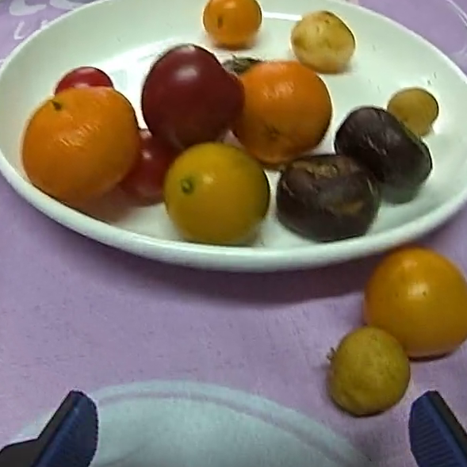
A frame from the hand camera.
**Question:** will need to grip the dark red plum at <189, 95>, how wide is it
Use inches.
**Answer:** 1.4 inches

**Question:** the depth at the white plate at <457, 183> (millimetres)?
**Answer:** 195 millimetres

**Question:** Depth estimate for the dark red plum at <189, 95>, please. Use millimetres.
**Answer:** 164 millimetres

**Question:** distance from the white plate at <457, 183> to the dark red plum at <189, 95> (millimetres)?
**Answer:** 117 millimetres

